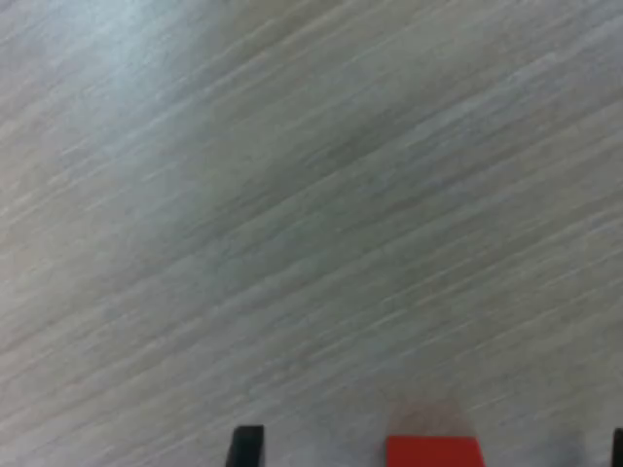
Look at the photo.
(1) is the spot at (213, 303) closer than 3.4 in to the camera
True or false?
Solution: False
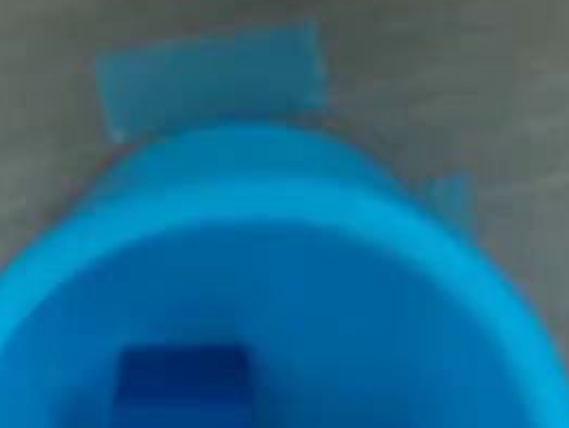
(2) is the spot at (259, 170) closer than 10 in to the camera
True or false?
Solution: True
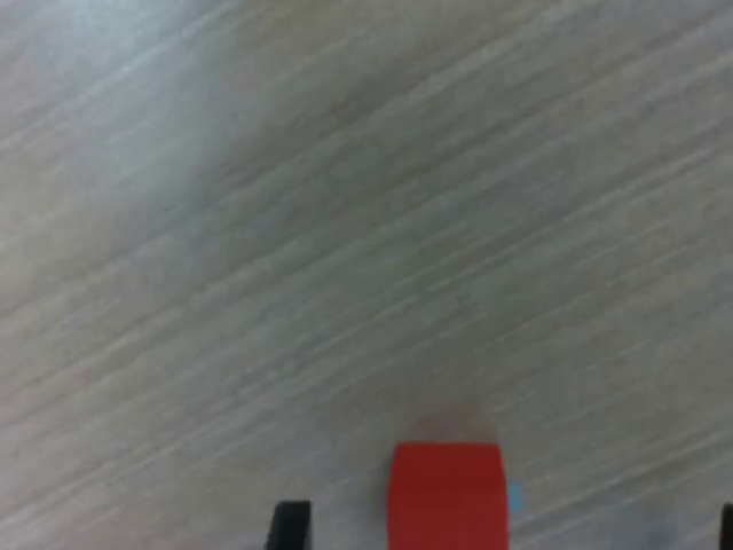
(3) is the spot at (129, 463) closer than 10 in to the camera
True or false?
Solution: True
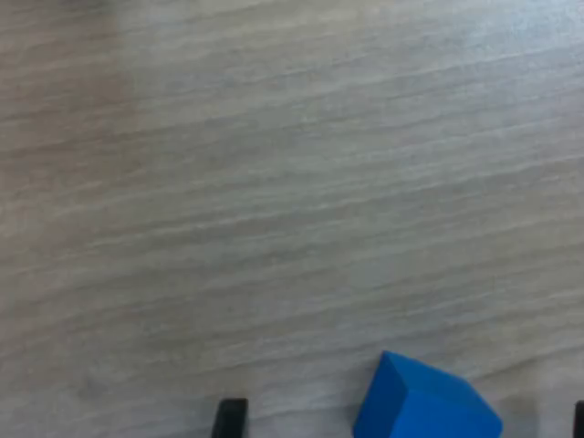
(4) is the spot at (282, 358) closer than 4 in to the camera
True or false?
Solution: False
